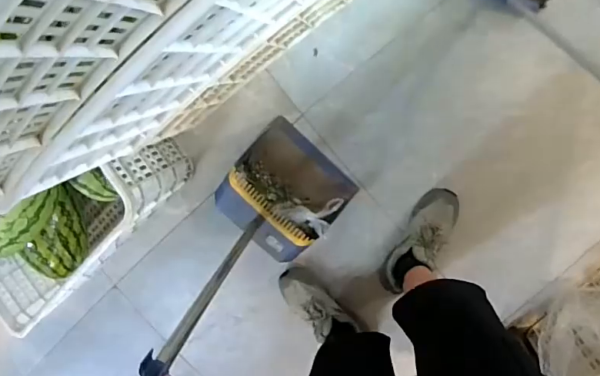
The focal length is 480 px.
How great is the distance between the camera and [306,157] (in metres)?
1.15

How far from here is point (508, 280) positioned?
45.39 inches

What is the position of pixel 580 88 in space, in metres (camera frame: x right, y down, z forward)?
(0.688, -0.234, 1.006)

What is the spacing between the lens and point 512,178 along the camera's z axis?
1.08m

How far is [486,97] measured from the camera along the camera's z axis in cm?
101.8

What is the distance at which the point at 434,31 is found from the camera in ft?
3.22

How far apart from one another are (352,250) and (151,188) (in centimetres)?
51.4

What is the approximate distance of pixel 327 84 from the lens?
3.592 feet

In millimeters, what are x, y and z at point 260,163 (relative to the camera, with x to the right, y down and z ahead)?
(-97, -56, 1163)

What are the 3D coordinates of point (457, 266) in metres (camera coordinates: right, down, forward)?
(0.387, 0.207, 1.151)

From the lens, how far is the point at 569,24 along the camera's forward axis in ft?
3.19

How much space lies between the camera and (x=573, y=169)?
1.07 meters

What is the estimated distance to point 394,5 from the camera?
0.99 m
